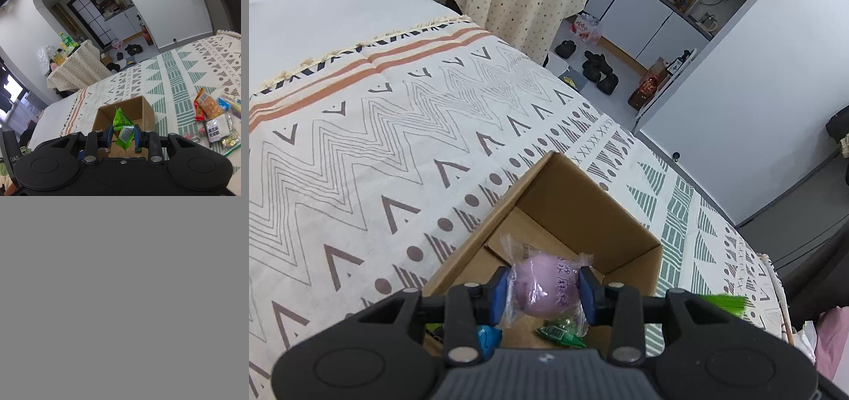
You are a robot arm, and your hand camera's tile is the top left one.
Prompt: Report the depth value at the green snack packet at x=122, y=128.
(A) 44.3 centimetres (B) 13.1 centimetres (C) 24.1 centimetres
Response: (B) 13.1 centimetres

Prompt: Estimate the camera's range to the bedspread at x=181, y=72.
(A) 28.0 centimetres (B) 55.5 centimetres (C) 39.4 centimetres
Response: (C) 39.4 centimetres

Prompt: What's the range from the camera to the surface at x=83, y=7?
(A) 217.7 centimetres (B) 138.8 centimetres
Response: (A) 217.7 centimetres

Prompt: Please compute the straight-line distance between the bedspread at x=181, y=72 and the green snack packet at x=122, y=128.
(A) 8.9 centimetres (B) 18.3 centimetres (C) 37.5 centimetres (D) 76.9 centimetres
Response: (C) 37.5 centimetres

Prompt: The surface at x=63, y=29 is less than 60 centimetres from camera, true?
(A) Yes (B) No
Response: (B) No

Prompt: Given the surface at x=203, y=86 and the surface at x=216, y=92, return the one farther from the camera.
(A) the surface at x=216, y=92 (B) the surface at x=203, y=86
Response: (B) the surface at x=203, y=86

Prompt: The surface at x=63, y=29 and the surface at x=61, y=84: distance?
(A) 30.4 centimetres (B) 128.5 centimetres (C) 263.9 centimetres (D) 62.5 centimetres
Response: (B) 128.5 centimetres

